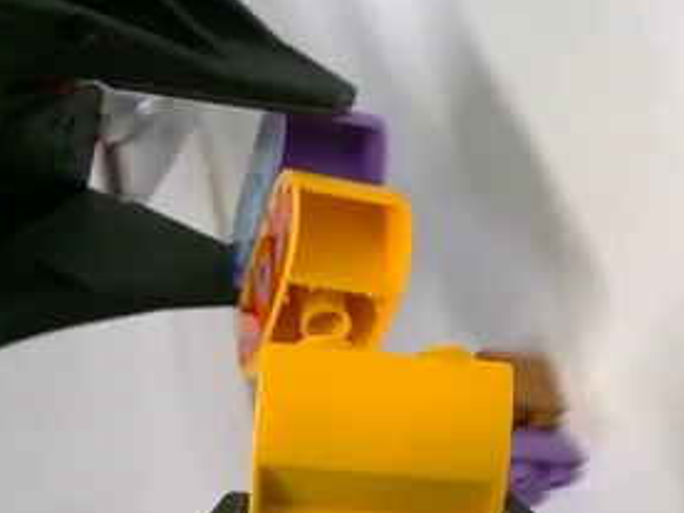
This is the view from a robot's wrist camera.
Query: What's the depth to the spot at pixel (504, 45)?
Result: 377 mm
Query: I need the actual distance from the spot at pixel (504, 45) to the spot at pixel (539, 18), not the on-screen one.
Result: 18 mm
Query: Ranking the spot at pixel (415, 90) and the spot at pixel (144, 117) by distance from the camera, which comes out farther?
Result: the spot at pixel (144, 117)
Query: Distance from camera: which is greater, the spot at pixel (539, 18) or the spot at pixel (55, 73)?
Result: the spot at pixel (539, 18)
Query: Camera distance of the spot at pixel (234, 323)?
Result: 503 mm
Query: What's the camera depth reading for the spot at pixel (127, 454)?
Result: 579 mm
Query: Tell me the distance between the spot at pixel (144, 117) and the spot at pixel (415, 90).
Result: 265 mm
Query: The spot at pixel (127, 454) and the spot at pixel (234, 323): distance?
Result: 135 mm
